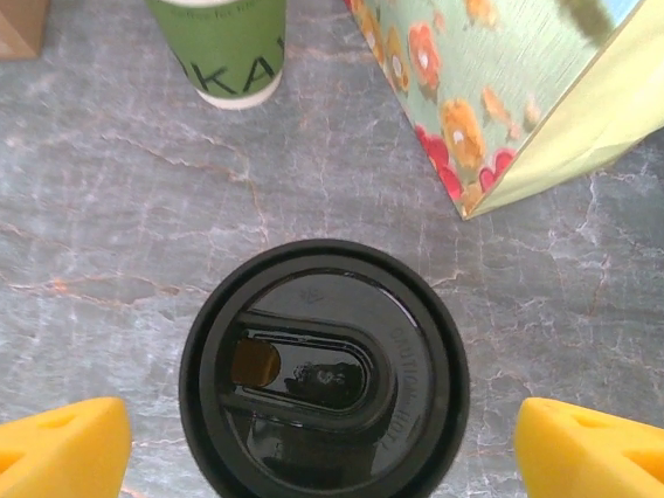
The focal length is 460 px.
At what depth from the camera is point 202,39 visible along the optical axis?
9.01 inches

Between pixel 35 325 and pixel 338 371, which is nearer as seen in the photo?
pixel 338 371

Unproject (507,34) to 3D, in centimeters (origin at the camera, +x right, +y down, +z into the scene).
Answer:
(6.9, -8.4, 17.9)

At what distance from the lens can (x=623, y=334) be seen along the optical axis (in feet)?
0.840

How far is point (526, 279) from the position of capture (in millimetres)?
265

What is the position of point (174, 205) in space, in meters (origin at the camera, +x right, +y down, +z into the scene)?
(-0.096, -0.027, 0.275)

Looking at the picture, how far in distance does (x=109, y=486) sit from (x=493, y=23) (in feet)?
0.652

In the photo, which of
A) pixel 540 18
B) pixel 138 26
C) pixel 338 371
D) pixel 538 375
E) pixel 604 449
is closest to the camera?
pixel 604 449

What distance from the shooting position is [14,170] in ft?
0.919

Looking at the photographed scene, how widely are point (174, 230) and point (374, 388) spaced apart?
0.183 metres

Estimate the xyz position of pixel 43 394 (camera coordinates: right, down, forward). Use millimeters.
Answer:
(-153, 77, 238)

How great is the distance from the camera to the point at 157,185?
279mm

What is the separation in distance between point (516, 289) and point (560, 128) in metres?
0.101

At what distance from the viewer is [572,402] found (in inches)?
9.60

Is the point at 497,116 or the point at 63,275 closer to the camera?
the point at 497,116

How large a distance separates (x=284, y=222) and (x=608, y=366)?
19.7 cm

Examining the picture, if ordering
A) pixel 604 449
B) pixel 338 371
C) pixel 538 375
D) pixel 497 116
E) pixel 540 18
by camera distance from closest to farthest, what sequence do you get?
pixel 604 449 < pixel 338 371 < pixel 540 18 < pixel 497 116 < pixel 538 375

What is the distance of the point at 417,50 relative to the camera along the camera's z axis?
247mm

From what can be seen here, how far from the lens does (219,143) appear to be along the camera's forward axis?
28.9 centimetres

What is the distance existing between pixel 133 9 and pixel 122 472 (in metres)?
0.334

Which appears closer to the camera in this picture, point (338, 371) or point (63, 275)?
point (338, 371)

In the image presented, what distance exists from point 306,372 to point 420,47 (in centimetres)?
19.0

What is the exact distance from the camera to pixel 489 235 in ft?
0.897
